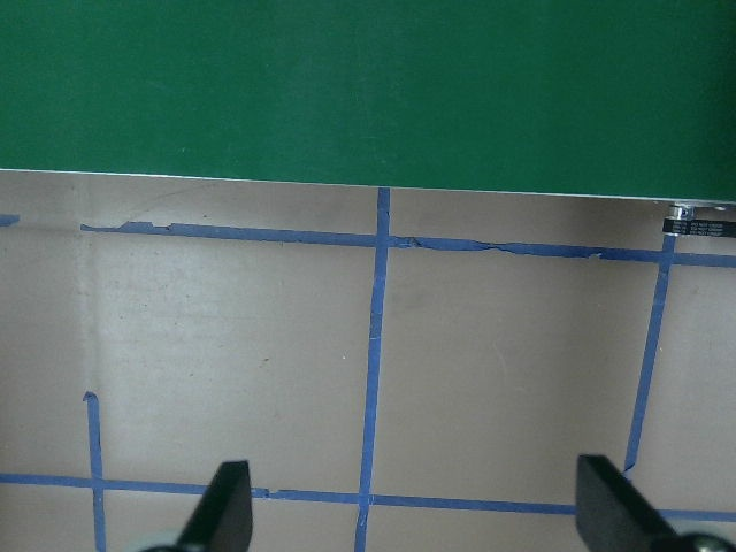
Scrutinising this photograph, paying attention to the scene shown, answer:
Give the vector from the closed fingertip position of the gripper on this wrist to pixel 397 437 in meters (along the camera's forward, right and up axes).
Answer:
(0.319, 0.013, -0.086)

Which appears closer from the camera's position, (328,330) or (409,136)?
(409,136)

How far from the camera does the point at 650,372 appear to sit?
0.47 m

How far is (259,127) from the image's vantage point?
354 mm

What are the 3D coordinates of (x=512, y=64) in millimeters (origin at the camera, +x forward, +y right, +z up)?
(347, 93, 139)

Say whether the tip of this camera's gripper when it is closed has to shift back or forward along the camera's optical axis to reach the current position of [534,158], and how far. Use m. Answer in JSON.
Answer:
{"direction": "forward", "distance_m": 0.195}

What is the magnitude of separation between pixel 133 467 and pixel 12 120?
1.012ft

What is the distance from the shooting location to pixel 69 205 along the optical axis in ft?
1.43

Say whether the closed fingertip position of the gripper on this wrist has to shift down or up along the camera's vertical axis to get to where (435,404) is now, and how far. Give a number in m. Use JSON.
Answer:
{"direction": "down", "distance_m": 0.054}

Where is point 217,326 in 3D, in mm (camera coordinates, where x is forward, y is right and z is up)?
(458, -130, -41)

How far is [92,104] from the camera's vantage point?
352mm

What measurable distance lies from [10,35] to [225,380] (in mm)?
297

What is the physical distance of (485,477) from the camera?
487 millimetres

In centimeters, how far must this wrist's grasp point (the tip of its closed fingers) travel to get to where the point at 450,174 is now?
23.8

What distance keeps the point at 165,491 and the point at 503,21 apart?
47.7 cm

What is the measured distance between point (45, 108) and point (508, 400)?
1.381 feet

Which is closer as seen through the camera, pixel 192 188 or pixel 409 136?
pixel 409 136

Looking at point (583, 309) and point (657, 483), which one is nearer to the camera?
point (583, 309)

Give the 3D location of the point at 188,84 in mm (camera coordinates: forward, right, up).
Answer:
(350, -119, 127)

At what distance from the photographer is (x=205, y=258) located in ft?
1.46

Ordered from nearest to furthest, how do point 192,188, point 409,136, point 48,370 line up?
1. point 409,136
2. point 192,188
3. point 48,370

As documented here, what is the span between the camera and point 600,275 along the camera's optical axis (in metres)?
0.45

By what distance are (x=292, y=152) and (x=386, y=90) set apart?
74 mm

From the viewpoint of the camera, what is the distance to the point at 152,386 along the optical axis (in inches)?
18.49

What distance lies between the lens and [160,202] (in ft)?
1.43

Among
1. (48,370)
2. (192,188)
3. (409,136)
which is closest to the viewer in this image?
(409,136)

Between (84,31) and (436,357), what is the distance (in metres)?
0.35
